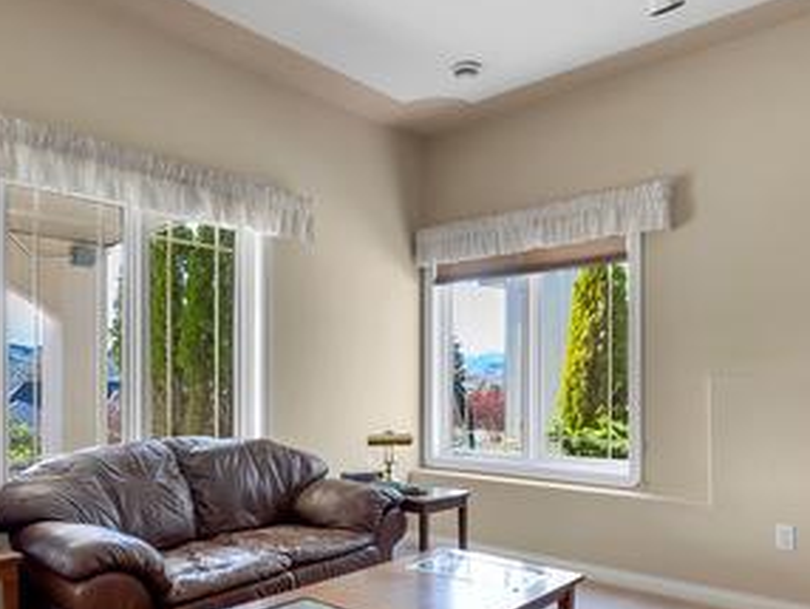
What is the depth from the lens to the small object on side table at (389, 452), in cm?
420.1
